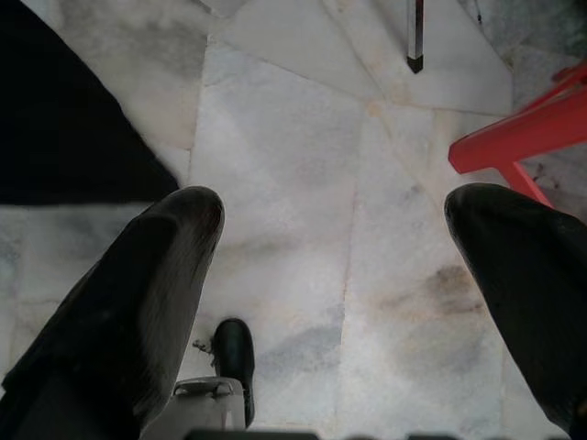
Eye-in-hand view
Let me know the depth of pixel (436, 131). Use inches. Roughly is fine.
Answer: 29 inches
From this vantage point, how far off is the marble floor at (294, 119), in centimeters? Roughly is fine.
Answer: 73 centimeters
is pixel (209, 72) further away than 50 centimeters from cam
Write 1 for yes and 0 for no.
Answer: 1
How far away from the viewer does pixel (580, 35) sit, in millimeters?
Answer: 814 millimeters
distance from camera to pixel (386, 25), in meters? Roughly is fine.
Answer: 0.76 meters
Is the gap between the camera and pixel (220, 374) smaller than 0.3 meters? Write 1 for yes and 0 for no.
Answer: 0
